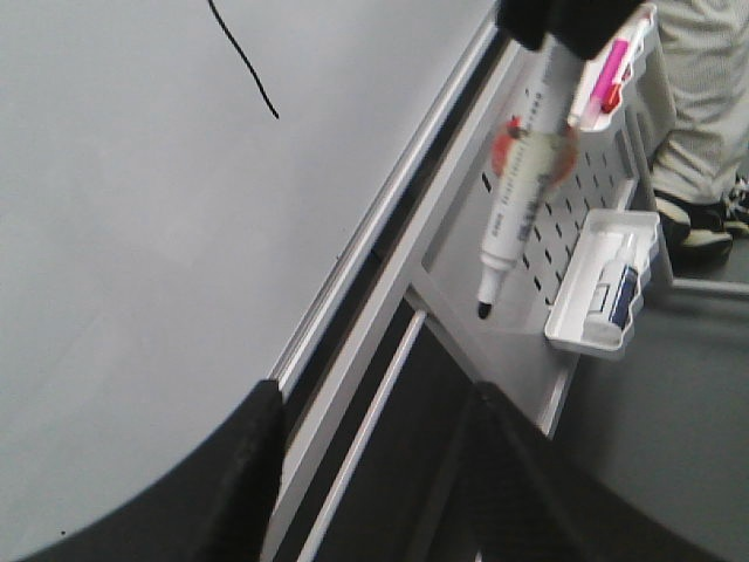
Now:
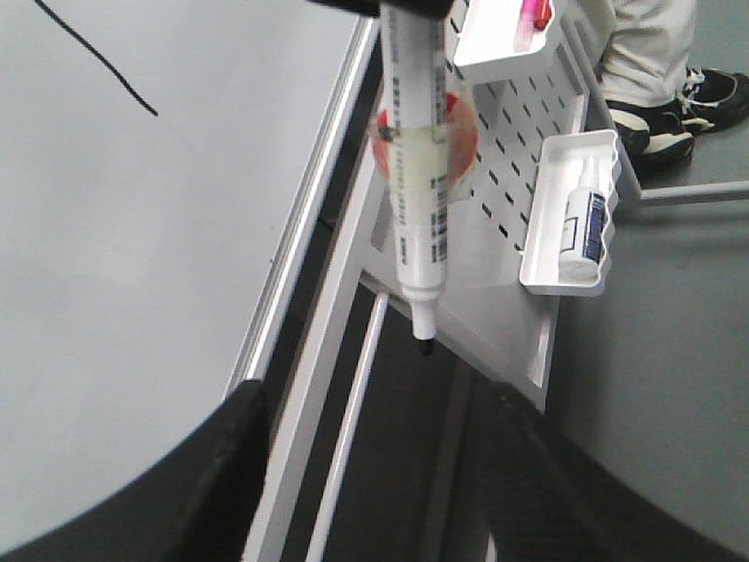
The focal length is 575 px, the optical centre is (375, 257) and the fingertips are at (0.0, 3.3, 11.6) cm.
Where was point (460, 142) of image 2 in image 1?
[563, 158]
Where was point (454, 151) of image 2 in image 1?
[558, 163]
